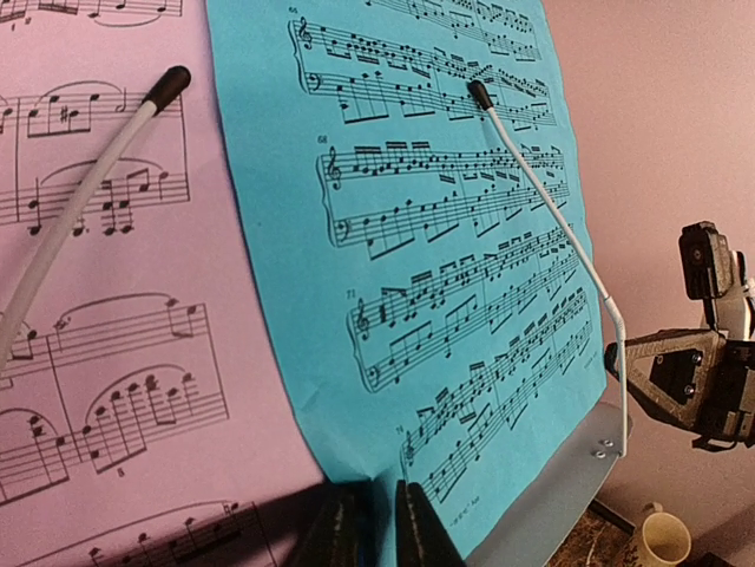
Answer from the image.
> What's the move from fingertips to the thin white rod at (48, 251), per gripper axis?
From the current fingertip position, the thin white rod at (48, 251) is reached by moving 2.2 inches to the left, 2.8 inches up and 0.5 inches back.
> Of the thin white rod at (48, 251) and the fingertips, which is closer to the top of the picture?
The thin white rod at (48, 251) is nearer the top of the picture than the fingertips.
